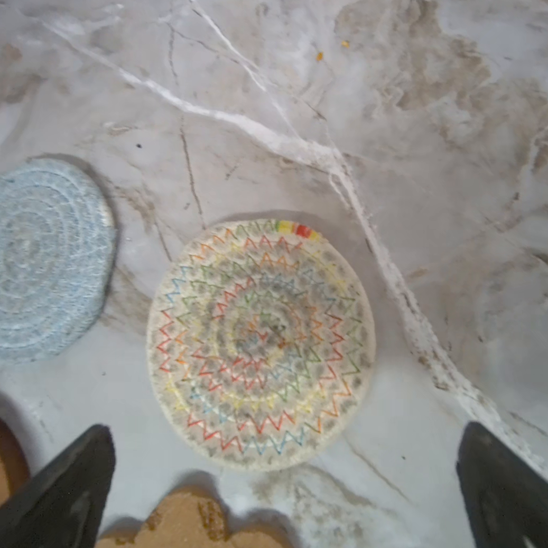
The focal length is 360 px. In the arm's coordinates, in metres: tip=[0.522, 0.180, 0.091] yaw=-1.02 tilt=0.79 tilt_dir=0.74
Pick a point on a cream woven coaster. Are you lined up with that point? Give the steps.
Cream woven coaster: pixel (261, 346)
Going straight down, the gripper lands at: (310, 410)
Offset right in the picture ≈ -0.022 m
Offset up in the picture ≈ 0.025 m
Picture right, in the arm's axes = (cos(yaw), sin(yaw)) = (cos(-1.02), sin(-1.02)) = (0.523, -0.852)
Picture up, in the arm's axes = (-sin(yaw), cos(yaw)) = (0.852, 0.523)
Move = offset right × picture right + offset up × picture up = -0.022 × (0.523, -0.852) + 0.025 × (0.852, 0.523) = (0.010, 0.032) m
Goal = tip + move = (0.522, 0.180) + (0.010, 0.032) = (0.532, 0.212) m
Distance to move = √(0.010² + 0.032²) = 0.034 m
Lined up (within 0.02 m)? 0.034 ≥ 0.02, so no
